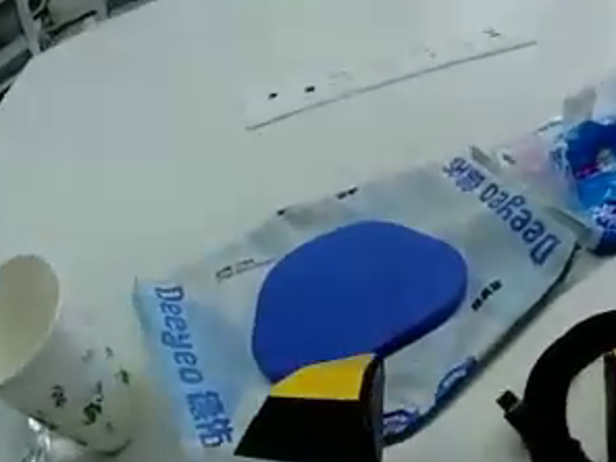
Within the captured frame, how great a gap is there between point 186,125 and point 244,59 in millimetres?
121

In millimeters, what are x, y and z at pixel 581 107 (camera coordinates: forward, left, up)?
(198, -145, 67)

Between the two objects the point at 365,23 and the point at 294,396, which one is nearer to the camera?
the point at 294,396

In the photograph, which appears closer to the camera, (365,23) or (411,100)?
(411,100)

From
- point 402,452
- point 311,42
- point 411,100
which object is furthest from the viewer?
point 311,42

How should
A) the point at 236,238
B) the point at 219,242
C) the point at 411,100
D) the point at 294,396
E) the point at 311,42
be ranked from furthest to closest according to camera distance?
the point at 311,42 → the point at 411,100 → the point at 219,242 → the point at 236,238 → the point at 294,396

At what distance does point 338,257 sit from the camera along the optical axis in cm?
22.6

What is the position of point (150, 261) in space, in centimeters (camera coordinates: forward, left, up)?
(27.8, 10.5, -2.1)

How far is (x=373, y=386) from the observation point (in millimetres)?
105

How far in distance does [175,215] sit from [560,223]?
0.243 meters

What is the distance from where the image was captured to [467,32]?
0.403 m

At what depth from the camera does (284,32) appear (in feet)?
1.593

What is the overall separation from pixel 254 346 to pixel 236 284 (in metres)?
0.040

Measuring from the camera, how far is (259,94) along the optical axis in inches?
15.35

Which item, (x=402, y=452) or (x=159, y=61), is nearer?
(x=402, y=452)

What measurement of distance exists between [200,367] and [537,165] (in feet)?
0.666

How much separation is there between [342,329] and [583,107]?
0.570ft

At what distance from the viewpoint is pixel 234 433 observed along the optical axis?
0.176m

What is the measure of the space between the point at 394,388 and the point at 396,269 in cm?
6.0

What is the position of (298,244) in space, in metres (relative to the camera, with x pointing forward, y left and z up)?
(0.240, 0.005, -0.007)

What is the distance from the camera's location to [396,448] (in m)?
0.167

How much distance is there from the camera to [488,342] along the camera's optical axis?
6.92 inches

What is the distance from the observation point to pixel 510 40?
0.375 metres
